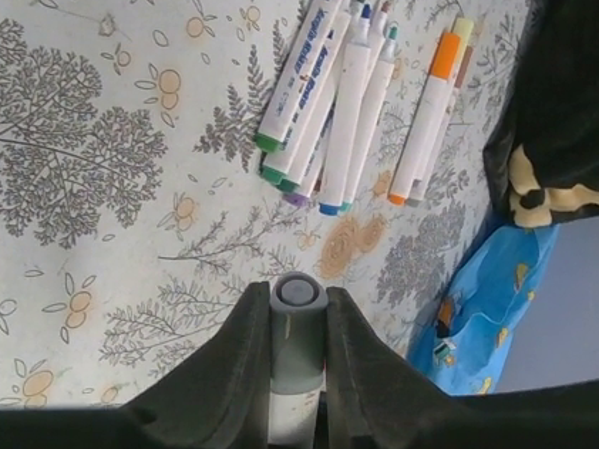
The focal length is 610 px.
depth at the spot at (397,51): 377 mm
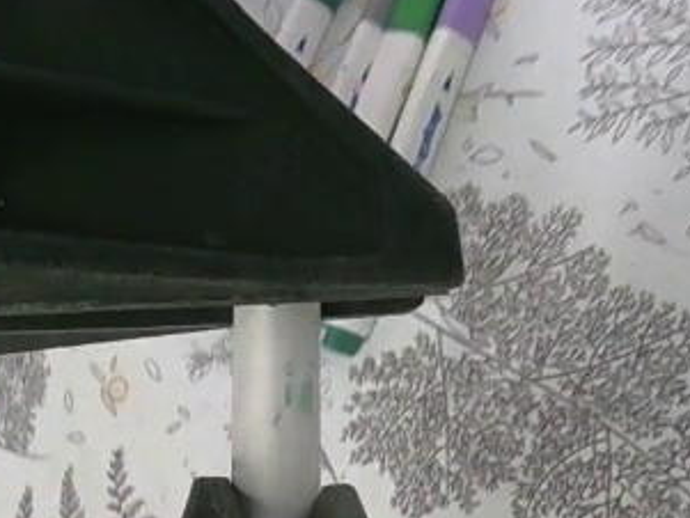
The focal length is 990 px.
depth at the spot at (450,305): 272 mm
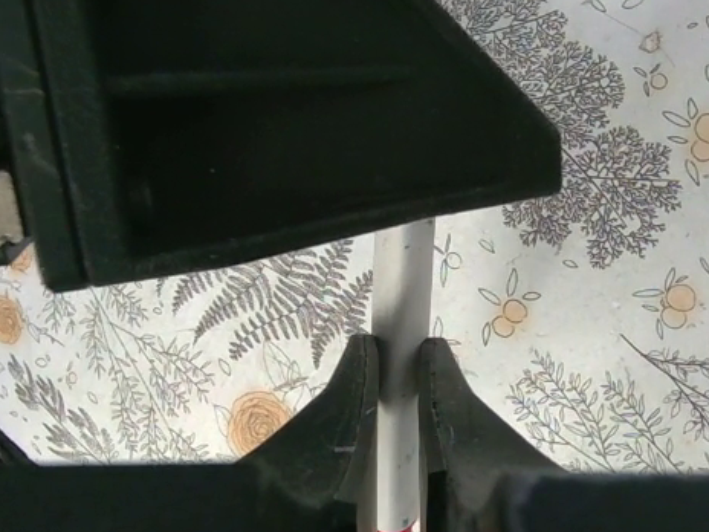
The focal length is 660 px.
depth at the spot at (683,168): 224 mm
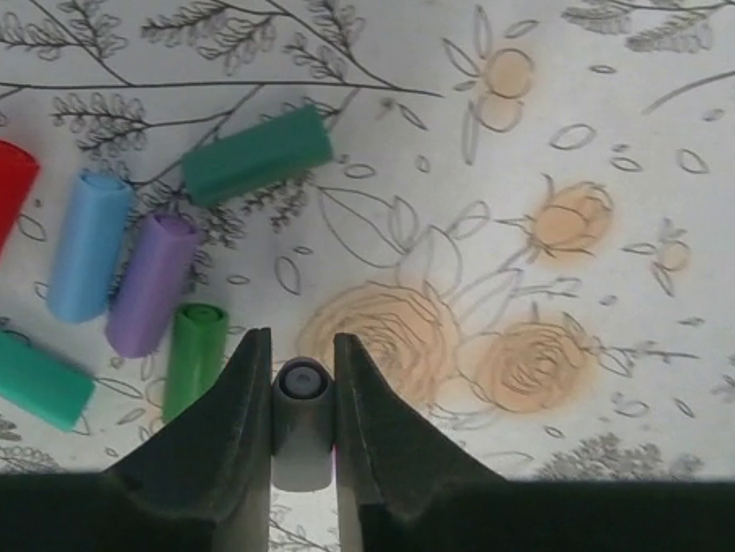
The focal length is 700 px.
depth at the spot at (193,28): 135 mm
